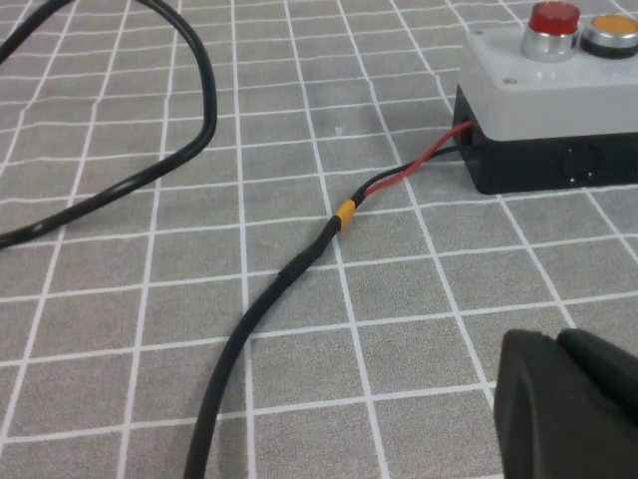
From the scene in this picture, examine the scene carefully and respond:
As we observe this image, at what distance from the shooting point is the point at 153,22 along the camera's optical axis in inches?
21.17

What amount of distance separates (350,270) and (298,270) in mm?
26

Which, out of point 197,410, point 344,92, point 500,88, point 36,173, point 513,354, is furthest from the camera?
point 344,92

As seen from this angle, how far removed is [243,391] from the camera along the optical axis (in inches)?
9.91

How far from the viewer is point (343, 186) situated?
35.3 cm

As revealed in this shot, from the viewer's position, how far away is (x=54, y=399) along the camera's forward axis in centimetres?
25.3

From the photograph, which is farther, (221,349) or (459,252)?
(459,252)

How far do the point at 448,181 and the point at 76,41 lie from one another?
1.153ft

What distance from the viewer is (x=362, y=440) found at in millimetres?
234

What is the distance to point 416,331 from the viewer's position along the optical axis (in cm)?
27.1

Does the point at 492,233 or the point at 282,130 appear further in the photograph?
the point at 282,130

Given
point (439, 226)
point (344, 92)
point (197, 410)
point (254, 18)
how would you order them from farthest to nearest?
point (254, 18) > point (344, 92) > point (439, 226) > point (197, 410)

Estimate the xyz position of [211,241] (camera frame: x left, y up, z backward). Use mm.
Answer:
(54, 3, -321)

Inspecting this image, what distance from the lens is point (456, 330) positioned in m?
0.271

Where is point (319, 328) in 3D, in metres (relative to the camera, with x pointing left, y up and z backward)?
(-0.003, -0.037, -0.275)

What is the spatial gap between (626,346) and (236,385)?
0.167m

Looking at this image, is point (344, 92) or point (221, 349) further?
point (344, 92)

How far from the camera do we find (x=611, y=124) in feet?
1.030

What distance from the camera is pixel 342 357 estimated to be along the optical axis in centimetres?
26.2

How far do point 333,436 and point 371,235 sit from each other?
0.119 m

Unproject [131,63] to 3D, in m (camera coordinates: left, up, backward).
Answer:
(0.143, 0.145, -0.480)

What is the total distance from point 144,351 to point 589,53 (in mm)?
268

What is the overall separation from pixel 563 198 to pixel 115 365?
0.248 metres
